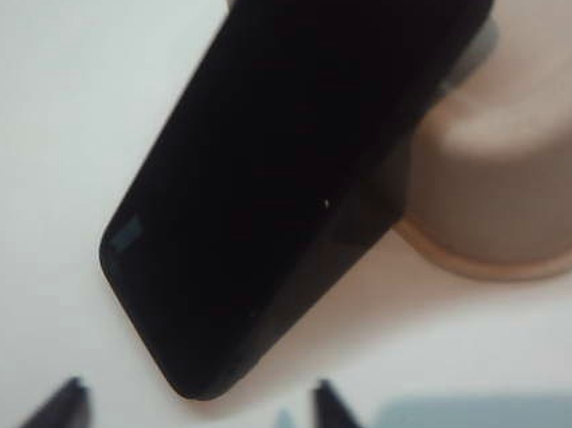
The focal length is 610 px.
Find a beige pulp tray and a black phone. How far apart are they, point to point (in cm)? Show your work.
Beige pulp tray: pixel (545, 156), depth ≈ 16.5 cm
Black phone: pixel (257, 199), depth ≈ 19.3 cm
Difference across the image ≈ 7.9 cm
Depth difference = 19.3 - 16.5 = 2.8 cm
Distance = sqrt(difference across the image^2 + depth difference^2) = sqrt(7.9^2 + 2.8^2) = 8.4 cm
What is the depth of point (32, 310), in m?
0.26
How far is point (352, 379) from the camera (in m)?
0.20
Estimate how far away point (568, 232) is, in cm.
18.5
